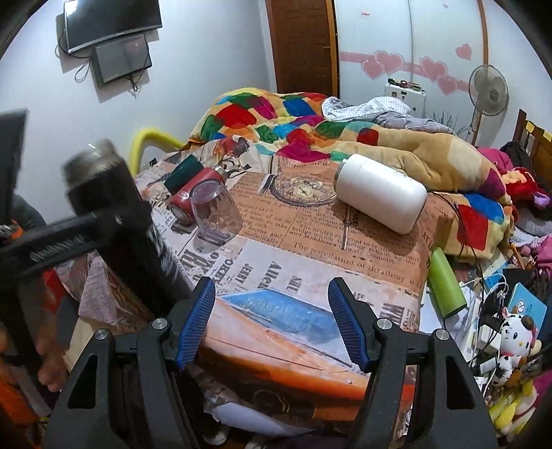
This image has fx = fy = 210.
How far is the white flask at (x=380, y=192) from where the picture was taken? Approx. 10.4 in.
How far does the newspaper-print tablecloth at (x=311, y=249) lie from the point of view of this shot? Approx. 11.8 in.
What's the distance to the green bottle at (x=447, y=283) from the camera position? Approx. 12.9 in.
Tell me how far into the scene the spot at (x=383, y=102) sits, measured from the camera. Approx. 30.1 in.
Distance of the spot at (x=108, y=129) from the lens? Approx. 36.5 in.
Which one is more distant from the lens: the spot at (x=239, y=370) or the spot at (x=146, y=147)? The spot at (x=146, y=147).
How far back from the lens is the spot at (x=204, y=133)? Approx. 32.4 in.
